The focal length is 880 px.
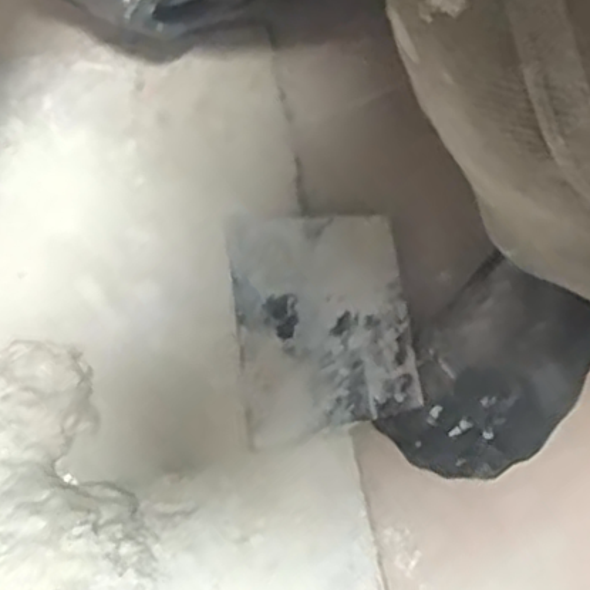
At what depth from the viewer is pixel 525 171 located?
0.15m

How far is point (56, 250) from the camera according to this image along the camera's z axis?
1.734 ft

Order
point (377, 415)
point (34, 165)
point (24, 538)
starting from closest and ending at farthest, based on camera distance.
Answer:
point (24, 538)
point (377, 415)
point (34, 165)

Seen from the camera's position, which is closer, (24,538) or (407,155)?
(24,538)

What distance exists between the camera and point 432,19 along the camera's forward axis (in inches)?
6.07

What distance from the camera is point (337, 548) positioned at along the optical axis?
0.46m

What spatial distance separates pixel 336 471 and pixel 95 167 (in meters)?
0.24

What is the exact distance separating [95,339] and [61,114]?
0.520 feet

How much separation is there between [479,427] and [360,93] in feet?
0.77

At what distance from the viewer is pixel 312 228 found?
1.752ft

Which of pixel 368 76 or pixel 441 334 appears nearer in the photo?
pixel 441 334

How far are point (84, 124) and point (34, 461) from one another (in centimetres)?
22.6

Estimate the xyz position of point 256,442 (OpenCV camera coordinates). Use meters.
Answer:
(-0.021, 0.082, 0.482)

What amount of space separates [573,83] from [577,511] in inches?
16.28

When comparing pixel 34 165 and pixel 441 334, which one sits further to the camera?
pixel 34 165

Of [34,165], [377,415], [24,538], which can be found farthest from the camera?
[34,165]

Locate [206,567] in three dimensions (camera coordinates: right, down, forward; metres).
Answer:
(-0.046, 0.143, 0.453)

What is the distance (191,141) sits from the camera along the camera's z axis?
56.2 centimetres

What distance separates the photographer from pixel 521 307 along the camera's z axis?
485 millimetres

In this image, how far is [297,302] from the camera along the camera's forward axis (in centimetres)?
51.6

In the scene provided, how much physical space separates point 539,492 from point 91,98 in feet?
1.21

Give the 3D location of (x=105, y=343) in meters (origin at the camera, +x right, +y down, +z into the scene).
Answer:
(-0.109, 0.028, 0.504)

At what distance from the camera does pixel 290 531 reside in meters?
0.46
